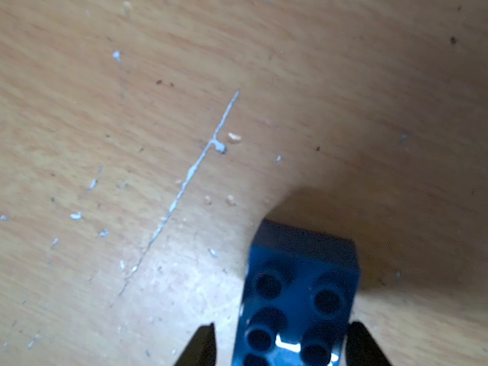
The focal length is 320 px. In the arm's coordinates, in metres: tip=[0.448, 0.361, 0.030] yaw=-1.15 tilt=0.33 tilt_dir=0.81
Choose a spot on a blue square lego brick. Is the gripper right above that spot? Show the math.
Blue square lego brick: at (302, 265)
Going straight down, the gripper lands at: (274, 341)
Gap right in the image: about 0.009 m
Gap up in the image: about 0.025 m
Image right, in the arm's axes = (cos(yaw), sin(yaw)) = (cos(-1.15), sin(-1.15)) = (0.408, -0.913)
Image up, in the arm's axes = (-sin(yaw), cos(yaw)) = (0.913, 0.408)
Move = gap right * image right + gap up * image up = 0.009 * (0.408, -0.913) + 0.025 * (0.913, 0.408) = (0.026, 0.002) m
New position = tip + move = (0.448, 0.361) + (0.026, 0.002) = (0.474, 0.363) m
Distance to move = sqrt(0.026^2 + 0.002^2) = 0.026 m
Lined up (within 0.02 m)? 0.026 >= 0.02, so no
